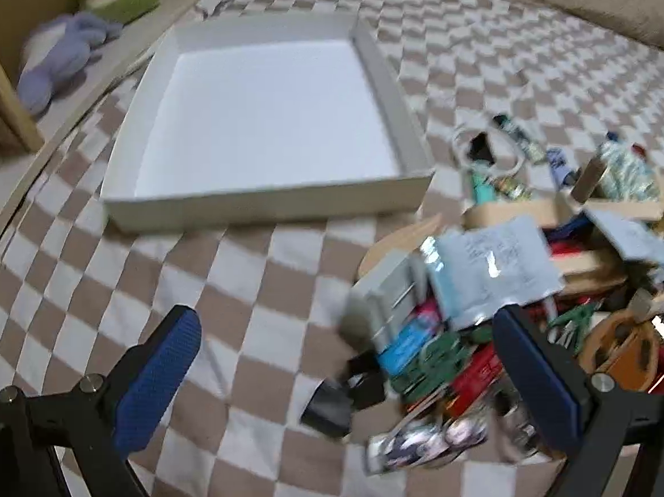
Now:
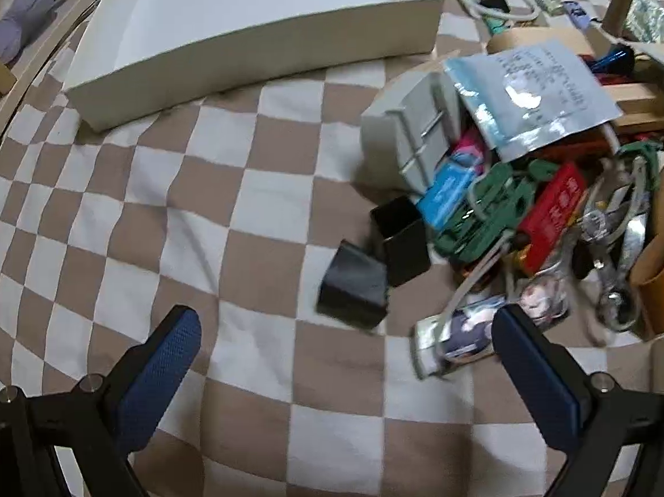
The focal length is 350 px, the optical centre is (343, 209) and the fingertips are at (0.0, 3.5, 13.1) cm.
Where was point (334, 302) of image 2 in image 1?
[314, 418]
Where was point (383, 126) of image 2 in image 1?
[363, 306]
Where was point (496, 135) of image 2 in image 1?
[451, 307]
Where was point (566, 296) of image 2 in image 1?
[485, 428]
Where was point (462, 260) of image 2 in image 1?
[409, 399]
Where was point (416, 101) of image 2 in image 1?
[392, 281]
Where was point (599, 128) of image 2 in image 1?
[540, 301]
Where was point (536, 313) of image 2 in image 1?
[458, 440]
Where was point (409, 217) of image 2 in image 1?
[374, 366]
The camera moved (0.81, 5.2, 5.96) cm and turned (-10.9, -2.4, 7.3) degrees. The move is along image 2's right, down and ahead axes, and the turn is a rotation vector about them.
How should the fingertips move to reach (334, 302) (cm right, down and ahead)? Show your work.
Match in image 1: (314, 418)
Lens distortion: too large to triangulate
Estimated depth ≈ 14.3 cm
Right of the camera = (x - centre x) × depth / focal length = (334 - 343) × 14.3 / 350 = -0.4 cm
Down from the camera = (y - centre y) × depth / focal length = (302 - 209) × 14.3 / 350 = 3.8 cm
Offset = (right, down, depth) - fingertips = (-0.4, 3.8, 14.3) - (0.0, 3.5, 13.1) = (-0.4, 0.3, 1.2) cm
Would closing now pinch that exact spot? maybe
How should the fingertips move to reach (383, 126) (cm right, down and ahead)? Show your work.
Match in image 1: (363, 306)
Lens distortion: small
Corrected for the turn = (363, 306) rotated by (10.9, 2.4, -7.3) degrees = (385, 233)
Parallax in y = 233 - 126 = 107 px
Pixels from centre = 233 - 209 = 24 px
Depth = (focal length × move down - pixels from centre × move ahead) / parallax = (350 × 5.2 - 24 × 5.96) / 107 = (1820 - 143.04) / 107 = 1676.96 / 107 = 15.7 cm
Right of the camera = (x - centre x) × depth / focal length = (383 - 343) × 15.7 / 350 = 1.8 cm
Down from the camera = (y - centre y) × depth / focal length = (126 - 209) × 15.7 / 350 = -3.7 cm
Offset = (right, down, depth) - fingertips = (1.8, -3.7, 15.7) - (0.0, 3.5, 13.1) = (1.8, -7.2, 2.6) cm
Would closing now pinch that exact spot? no
